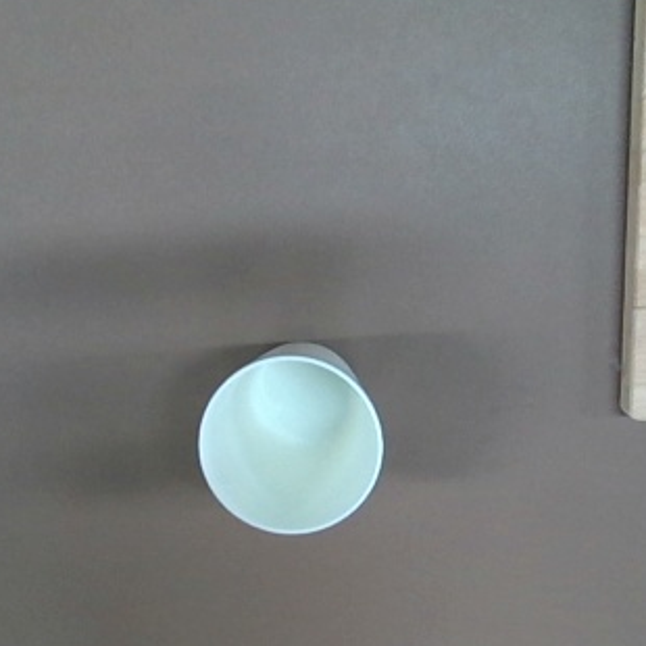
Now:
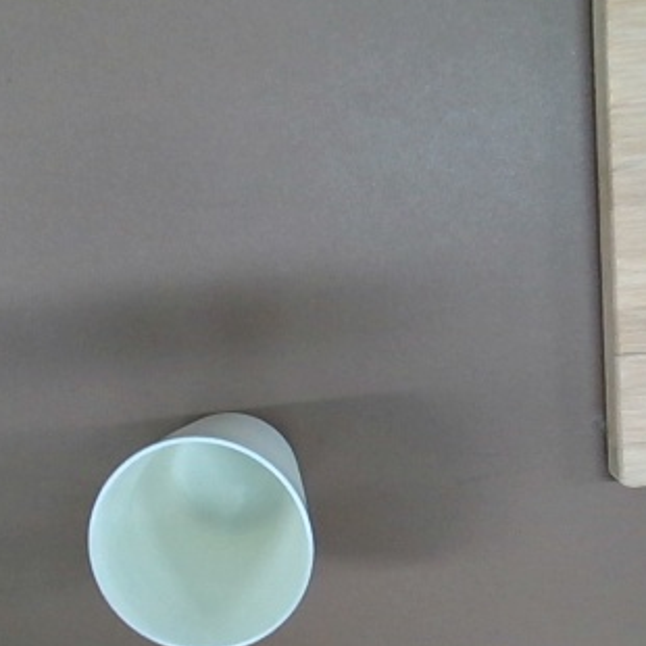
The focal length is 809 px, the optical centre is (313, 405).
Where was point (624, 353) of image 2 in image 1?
[640, 306]
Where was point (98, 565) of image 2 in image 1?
[206, 459]
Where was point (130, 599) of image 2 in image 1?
[227, 487]
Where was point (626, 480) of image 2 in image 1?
[634, 414]
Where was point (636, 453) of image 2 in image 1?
[645, 391]
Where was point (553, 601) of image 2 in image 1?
[566, 515]
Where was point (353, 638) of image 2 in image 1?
[395, 540]
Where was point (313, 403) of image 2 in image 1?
[374, 337]
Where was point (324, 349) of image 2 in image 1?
[386, 292]
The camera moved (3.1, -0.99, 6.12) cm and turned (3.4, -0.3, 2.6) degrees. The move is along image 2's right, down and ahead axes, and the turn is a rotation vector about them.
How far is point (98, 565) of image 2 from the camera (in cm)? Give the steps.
Same point in image 1: (206, 459)
Lens distortion: small
With the camera's turn undone = (206, 459) rotated by (-3.4, 0.3, -2.6) degrees = (213, 512)
Shift in x = 213 - 98 = 115 px
Pixels from centre = 213 - 313 = -100 px
Depth = (focal length * move right - pixels from centre * move ahead) / shift = (809 * 3.1 - (-100) * 6.12) / 115 = (2507.9 - (-612)) / 115 = 3119.9 / 115 = 27.1 cm
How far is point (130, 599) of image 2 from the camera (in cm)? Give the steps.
Same point in image 1: (227, 487)
Lens distortion: small
With the camera's turn undone = (227, 487) rotated by (-3.4, 0.3, -2.6) degrees = (236, 540)
Shift in x = 236 - 130 = 106 px
Pixels from centre = 236 - 313 = -77 px
Depth = (focal length * move right - pixels from centre * move ahead) / shift = (809 * 3.1 - (-77) * 6.12) / 106 = (2507.9 - (-471.24)) / 106 = 2979.14 / 106 = 28.1 cm
